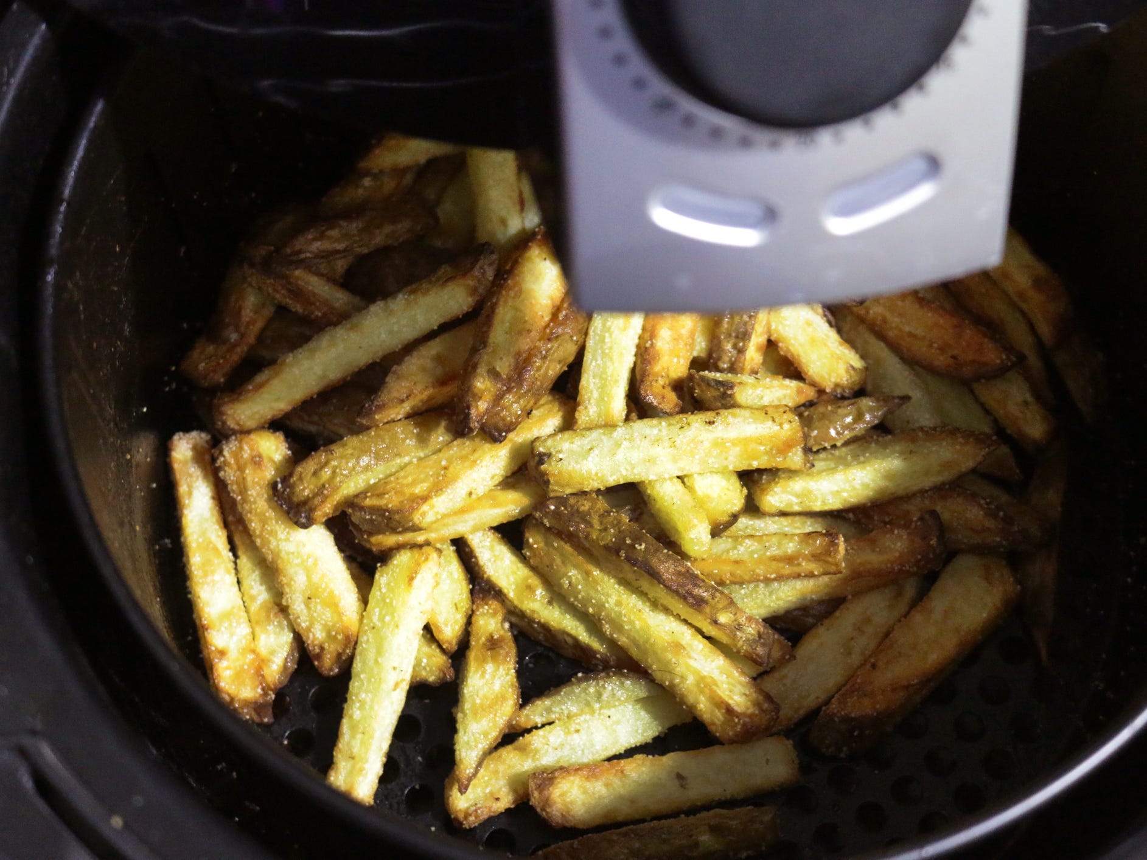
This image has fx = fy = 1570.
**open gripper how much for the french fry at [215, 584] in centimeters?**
roughly 1.0 cm

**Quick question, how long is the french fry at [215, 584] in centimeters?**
I'd put the french fry at [215, 584] at 6.2 cm.

